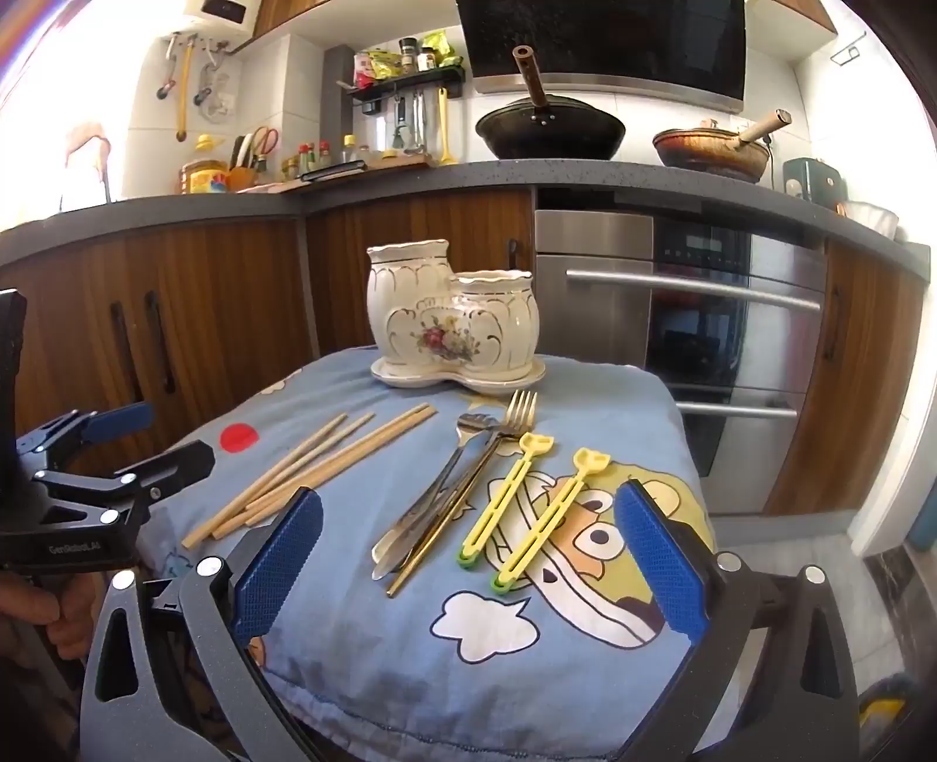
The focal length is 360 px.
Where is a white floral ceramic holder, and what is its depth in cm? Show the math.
Location: (437, 321)
Edge pixels: (368, 309), (538, 312)
Size in the image = √((538 - 368)² + (312 - 309)²) = 170 px
Real size ≈ 16.4 cm
Depth = focal length · real size / size in the image = 360 · 16.4 / 170 = 34.7 cm
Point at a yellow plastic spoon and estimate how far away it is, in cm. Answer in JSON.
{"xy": [587, 461], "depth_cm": 24.2}
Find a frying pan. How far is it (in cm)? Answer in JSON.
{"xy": [541, 125], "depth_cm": 58.2}
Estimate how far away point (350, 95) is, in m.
0.941
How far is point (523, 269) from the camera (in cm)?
57.9
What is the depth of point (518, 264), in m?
0.578
